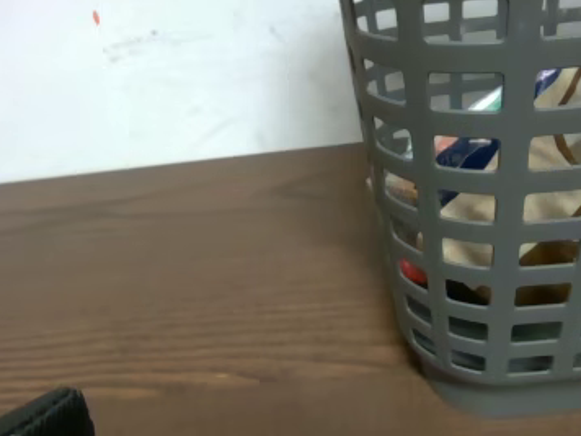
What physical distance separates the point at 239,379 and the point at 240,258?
0.135 m

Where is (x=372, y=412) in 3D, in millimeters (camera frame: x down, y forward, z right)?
(109, 291, 47)

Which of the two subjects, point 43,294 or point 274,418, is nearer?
point 274,418

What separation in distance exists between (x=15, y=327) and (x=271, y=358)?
20.4cm

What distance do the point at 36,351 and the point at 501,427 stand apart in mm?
310

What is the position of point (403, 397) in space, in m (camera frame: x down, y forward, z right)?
(0.103, 0.297, 0.065)

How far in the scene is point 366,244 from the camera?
0.439 m

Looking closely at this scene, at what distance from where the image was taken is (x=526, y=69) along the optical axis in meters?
0.158

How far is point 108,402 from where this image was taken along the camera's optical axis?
1.082 ft

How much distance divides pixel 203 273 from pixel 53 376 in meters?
0.129

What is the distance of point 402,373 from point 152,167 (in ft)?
1.415

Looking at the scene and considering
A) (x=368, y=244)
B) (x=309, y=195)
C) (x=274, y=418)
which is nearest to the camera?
(x=274, y=418)

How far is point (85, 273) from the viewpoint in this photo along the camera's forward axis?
460 mm

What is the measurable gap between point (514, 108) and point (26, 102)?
57.2 cm

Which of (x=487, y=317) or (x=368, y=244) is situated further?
(x=368, y=244)

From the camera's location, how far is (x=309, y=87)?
0.590 meters

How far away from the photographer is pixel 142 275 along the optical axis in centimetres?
44.7

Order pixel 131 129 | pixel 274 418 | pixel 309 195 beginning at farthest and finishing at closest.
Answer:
pixel 131 129
pixel 309 195
pixel 274 418

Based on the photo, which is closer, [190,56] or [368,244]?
[368,244]

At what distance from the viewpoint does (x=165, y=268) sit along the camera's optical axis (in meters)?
0.450

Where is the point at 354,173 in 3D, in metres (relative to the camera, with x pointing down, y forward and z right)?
(-0.046, 0.557, 0.069)

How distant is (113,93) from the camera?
0.598 meters

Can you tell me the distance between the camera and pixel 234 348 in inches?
13.95
